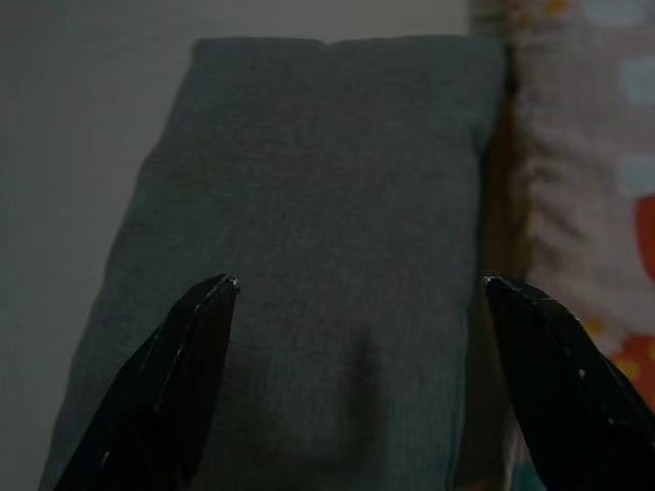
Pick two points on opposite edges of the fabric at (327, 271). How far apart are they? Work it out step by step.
True size ≈ 21.9 cm
Opposite edges: (114, 246), (471, 289)
Size in pixels = √((471 - 114)² + (289 - 246)²) = 360 px
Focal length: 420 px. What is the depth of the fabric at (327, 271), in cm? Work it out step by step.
Distance = focal length × true size / size in pixels = 420 × 21.9 / 360 = 25.6 cm
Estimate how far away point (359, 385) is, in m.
0.207
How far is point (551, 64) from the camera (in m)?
0.276
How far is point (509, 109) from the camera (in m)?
0.304
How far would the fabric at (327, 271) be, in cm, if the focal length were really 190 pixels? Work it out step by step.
Distance = focal length × true size / size in pixels = 190 × 21.9 / 360 = 11.6 cm
